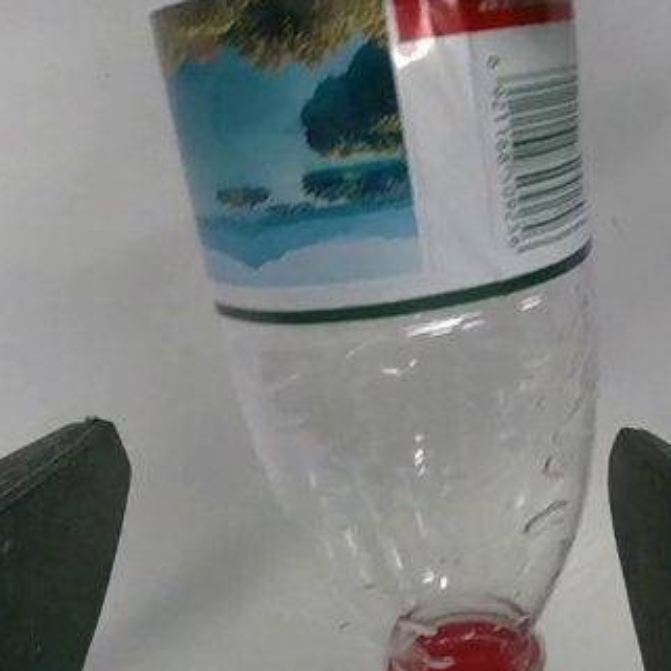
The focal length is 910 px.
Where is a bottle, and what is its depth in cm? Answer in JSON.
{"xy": [370, 84], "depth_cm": 11.6}
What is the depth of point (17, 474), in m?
0.114
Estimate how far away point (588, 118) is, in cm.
47.4
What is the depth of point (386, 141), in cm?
11.7
